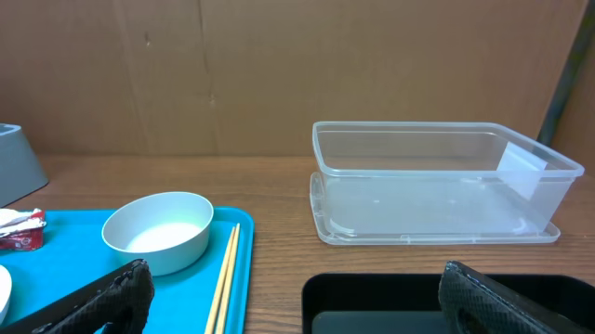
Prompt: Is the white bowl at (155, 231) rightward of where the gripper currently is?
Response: No.

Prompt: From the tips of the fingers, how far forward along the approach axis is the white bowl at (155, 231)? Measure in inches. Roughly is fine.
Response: That'd be 10 in.

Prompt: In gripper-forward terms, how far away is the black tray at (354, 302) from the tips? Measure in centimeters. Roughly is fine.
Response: 14 cm.

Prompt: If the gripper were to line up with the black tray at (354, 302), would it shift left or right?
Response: I'm going with right.

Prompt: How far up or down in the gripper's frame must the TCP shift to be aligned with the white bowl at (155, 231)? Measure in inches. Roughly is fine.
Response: Go 7 in down.

